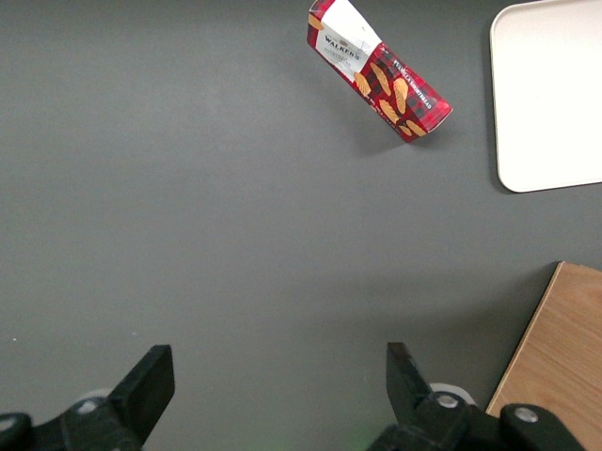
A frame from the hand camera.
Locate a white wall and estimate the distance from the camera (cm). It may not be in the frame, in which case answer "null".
null
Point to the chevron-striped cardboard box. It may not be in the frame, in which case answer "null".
null
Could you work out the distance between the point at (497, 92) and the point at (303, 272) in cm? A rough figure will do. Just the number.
40
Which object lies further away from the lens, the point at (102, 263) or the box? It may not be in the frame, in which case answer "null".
point at (102, 263)
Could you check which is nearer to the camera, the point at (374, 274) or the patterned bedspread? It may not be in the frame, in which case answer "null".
null
